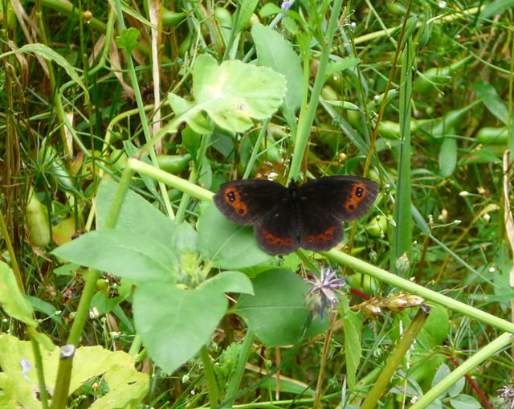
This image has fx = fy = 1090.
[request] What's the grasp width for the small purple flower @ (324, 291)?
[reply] 1.2 cm
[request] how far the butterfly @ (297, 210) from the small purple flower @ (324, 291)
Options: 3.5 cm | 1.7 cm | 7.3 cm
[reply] 3.5 cm
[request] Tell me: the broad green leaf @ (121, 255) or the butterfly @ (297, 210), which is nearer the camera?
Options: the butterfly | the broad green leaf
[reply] the broad green leaf
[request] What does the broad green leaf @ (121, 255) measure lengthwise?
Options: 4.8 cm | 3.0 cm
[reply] 3.0 cm
